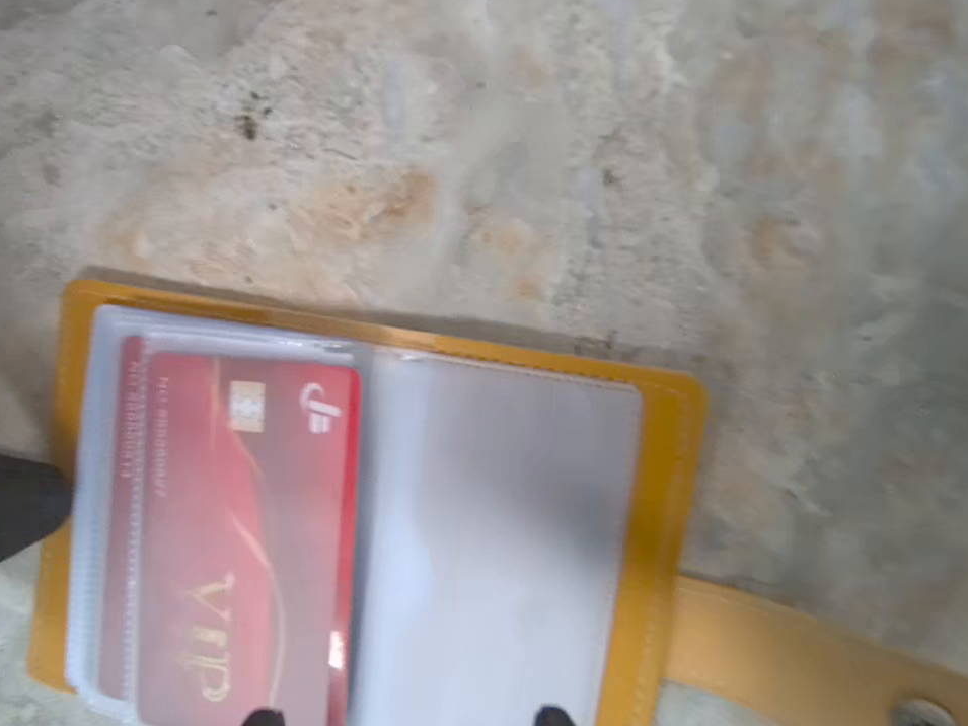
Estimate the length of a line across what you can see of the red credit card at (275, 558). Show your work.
Physical span ≈ 5.3 cm
Endpoints: (141, 553), (351, 562)
Apparent span = √((351 − 141)² + (562 − 553)²) = 210 px
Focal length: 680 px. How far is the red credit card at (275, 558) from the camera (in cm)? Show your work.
Distance = focal length × physical span / apparent span = 680 × 5.3 / 210 = 17.2 cm
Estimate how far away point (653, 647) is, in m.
0.147
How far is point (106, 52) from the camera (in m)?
0.183
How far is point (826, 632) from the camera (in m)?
0.140
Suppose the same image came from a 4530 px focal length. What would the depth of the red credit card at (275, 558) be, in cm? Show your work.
Distance = focal length × physical span / apparent span = 4530 × 5.3 / 210 = 114.3 cm
